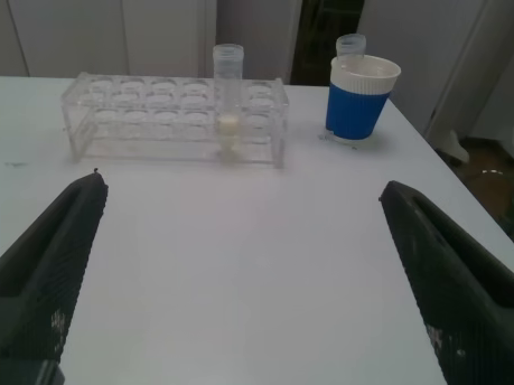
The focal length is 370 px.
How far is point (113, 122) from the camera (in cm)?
38.8
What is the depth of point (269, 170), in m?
0.405
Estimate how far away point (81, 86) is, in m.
0.402
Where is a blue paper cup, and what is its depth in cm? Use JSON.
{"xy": [364, 83], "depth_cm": 39.8}
